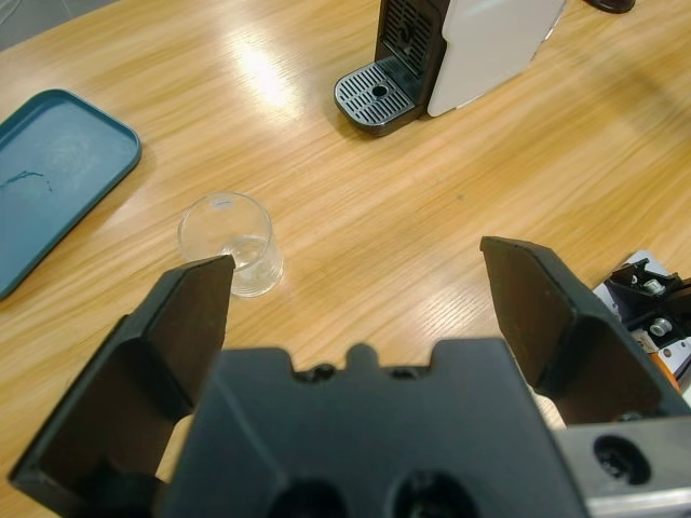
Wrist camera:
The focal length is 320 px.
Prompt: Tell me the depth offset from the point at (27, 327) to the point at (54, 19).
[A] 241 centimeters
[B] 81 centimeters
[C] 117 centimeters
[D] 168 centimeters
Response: C

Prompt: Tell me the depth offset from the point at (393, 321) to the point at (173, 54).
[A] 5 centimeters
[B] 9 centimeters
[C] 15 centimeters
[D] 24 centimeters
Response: B

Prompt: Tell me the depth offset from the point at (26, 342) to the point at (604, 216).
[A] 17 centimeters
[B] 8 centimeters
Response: B

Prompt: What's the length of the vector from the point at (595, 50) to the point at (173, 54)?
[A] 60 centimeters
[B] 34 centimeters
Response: A

